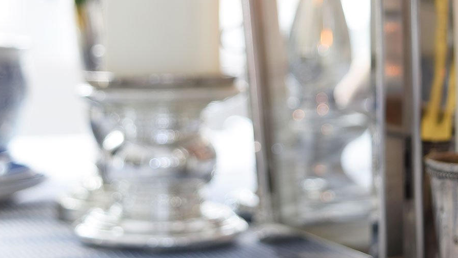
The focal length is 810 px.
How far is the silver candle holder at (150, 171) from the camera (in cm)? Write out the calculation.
Edge pixels: (161, 79), (160, 248)
Physical size ~ 11.0 cm
Size in the image = sqrt((161 - 160)**2 + (248 - 79)**2) = 169 px
Distance = focal length * physical size / size in the image = 810 * 11.0 / 169 = 52.7 cm
